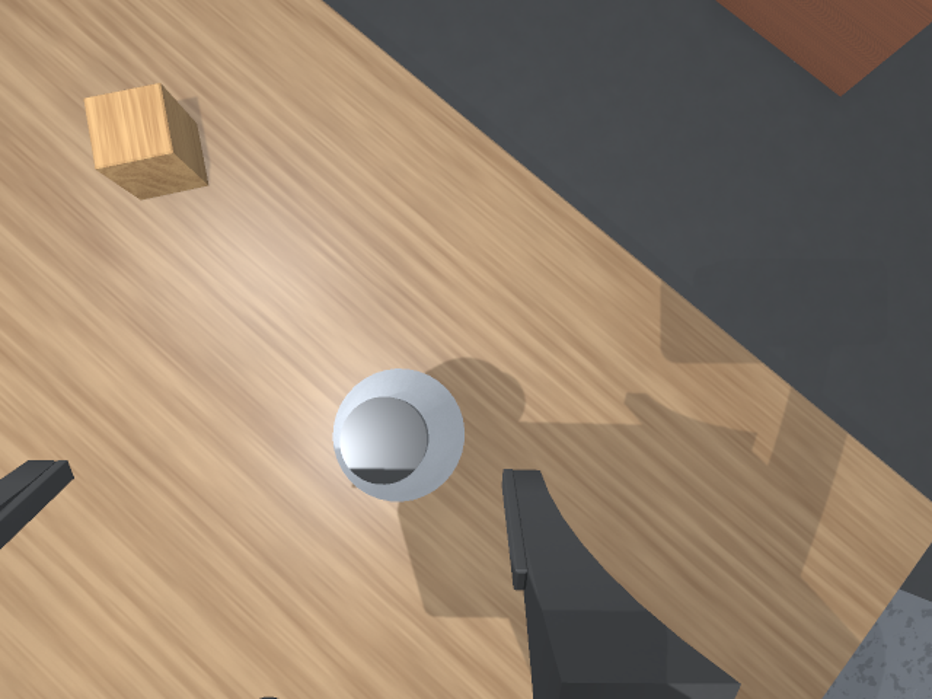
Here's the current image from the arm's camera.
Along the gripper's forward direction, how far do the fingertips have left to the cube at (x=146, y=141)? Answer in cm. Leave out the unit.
24.3

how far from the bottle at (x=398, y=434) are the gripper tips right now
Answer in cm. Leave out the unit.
6.5

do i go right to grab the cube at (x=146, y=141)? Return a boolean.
False

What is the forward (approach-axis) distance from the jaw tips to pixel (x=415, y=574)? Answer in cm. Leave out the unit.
14.1

